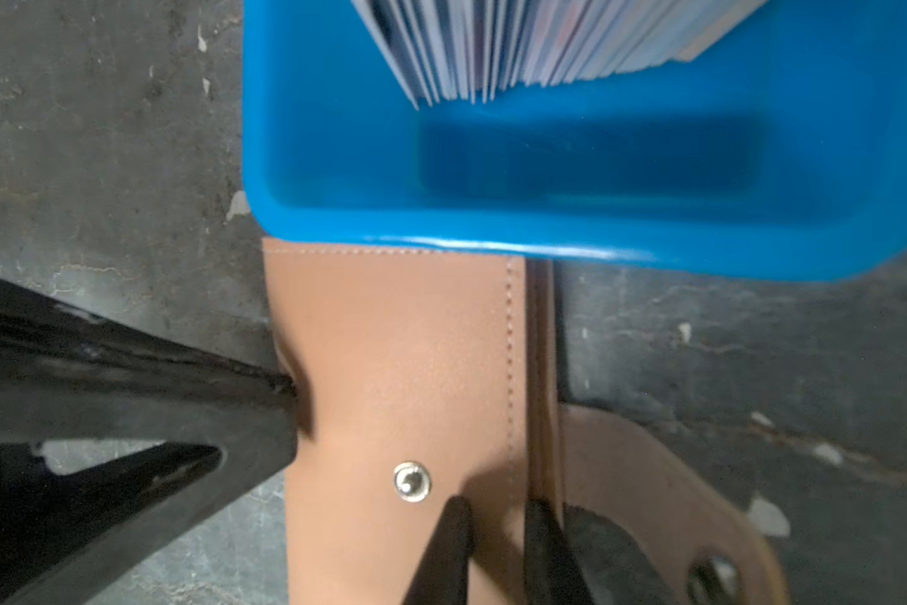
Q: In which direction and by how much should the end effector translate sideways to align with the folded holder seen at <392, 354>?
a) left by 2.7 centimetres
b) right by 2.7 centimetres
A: a)
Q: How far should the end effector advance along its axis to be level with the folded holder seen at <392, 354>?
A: 1.9 centimetres.
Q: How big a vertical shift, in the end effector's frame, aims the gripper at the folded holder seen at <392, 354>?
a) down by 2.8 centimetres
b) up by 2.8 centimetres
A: b)
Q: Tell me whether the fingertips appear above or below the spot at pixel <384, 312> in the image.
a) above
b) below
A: b)
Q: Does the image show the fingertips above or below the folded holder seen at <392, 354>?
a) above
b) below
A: b)
